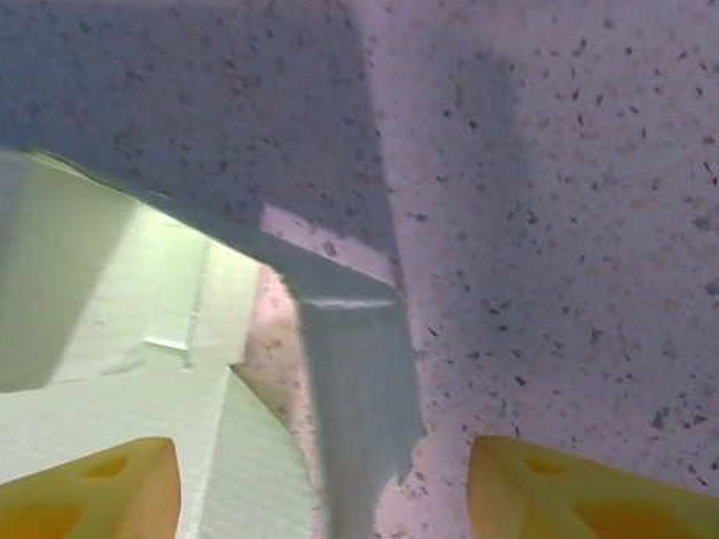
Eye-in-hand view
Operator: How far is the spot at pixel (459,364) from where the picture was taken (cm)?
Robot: 17.2 cm.
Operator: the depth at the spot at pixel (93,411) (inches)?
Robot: 7.4 in.
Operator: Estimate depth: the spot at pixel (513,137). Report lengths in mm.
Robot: 177 mm.
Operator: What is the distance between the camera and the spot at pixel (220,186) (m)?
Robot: 0.190 m.
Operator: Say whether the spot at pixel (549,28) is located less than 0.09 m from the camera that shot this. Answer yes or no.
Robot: No.
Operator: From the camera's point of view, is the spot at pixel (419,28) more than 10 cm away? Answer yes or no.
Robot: Yes.
